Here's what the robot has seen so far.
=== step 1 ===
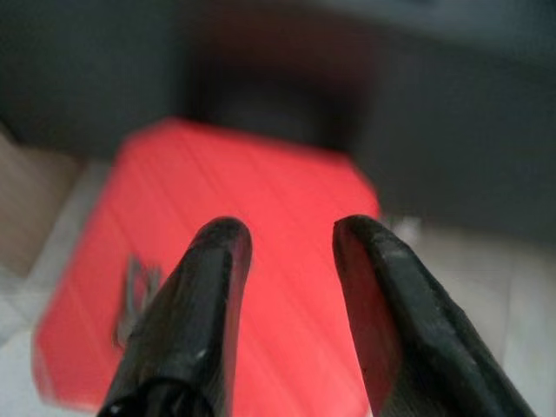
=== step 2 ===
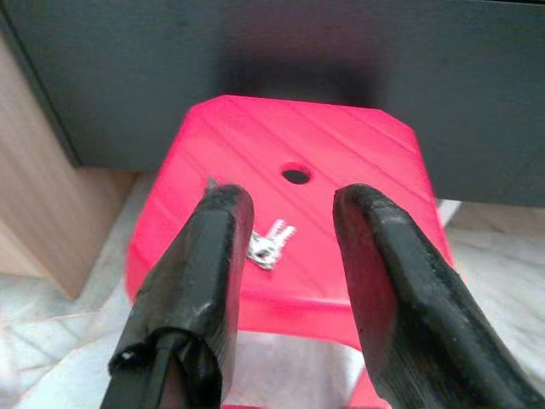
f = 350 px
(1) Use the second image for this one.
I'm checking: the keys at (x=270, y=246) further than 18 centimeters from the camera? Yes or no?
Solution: yes
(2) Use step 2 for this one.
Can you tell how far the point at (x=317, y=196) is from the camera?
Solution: around 29.9 centimeters
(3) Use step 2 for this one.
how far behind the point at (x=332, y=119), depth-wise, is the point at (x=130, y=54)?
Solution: around 8.7 centimeters
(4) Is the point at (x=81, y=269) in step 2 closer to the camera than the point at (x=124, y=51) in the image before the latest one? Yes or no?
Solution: no
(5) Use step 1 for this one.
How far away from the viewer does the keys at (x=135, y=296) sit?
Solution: around 26.9 centimeters
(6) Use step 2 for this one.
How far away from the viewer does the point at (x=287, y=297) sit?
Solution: around 25.0 centimeters
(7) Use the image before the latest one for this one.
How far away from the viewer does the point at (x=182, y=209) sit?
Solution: around 31.4 centimeters
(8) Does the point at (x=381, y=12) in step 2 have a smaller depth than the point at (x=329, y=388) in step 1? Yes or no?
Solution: no
